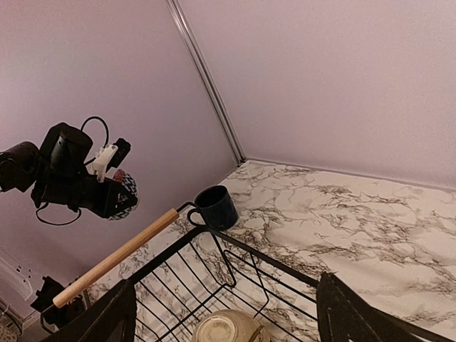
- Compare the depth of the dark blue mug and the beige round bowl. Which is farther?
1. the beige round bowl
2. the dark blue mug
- 2.
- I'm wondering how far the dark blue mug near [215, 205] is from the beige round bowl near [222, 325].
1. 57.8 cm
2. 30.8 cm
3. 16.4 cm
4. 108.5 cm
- 2.
